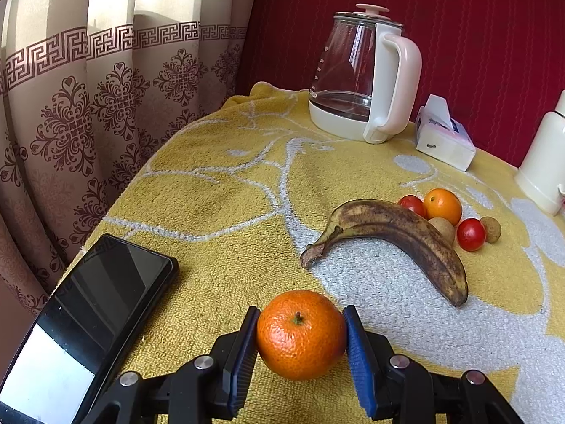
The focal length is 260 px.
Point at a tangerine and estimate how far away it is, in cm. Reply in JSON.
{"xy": [301, 334], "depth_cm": 9.3}
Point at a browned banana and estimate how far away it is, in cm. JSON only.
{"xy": [393, 238], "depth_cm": 18.7}
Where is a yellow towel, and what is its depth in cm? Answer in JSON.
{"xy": [219, 204], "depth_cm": 20.4}
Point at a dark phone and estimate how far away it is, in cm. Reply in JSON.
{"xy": [89, 330], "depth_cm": 10.1}
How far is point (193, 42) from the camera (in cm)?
42.6
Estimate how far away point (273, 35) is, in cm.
70.8
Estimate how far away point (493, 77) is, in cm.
58.1
